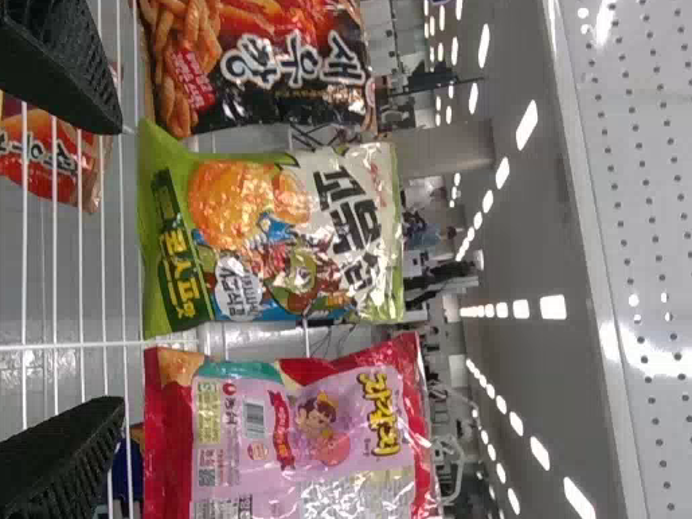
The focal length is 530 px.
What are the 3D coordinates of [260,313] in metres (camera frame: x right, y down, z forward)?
(-0.068, 0.043, 0.415)

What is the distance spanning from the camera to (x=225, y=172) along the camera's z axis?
397mm

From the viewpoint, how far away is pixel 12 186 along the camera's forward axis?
0.54 m

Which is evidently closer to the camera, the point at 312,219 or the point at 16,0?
the point at 16,0

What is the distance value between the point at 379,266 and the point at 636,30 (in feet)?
0.99

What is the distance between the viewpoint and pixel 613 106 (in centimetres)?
45.4

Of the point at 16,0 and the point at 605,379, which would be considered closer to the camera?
the point at 16,0

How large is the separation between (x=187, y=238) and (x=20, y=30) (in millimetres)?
284

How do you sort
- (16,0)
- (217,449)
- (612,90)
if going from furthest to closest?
(612,90) > (217,449) > (16,0)

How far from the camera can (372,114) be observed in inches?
19.43

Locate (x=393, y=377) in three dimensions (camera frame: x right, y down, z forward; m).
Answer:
(0.039, 0.099, 0.447)

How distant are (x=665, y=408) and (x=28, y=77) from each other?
0.46m

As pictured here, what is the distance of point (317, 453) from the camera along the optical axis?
1.264 feet

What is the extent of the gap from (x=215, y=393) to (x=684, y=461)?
36.0 centimetres

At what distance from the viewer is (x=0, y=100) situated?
18.57 inches

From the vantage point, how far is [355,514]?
0.40m

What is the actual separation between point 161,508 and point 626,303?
1.267 feet

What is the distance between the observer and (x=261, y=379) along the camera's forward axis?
0.41m

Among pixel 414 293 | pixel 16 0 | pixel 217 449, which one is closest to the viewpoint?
pixel 16 0

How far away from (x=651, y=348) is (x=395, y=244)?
224 millimetres

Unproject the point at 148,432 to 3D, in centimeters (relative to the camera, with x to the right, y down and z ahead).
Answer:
(-14.0, 12.2, 36.9)

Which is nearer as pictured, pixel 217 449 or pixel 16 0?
pixel 16 0

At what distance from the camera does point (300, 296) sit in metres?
0.43
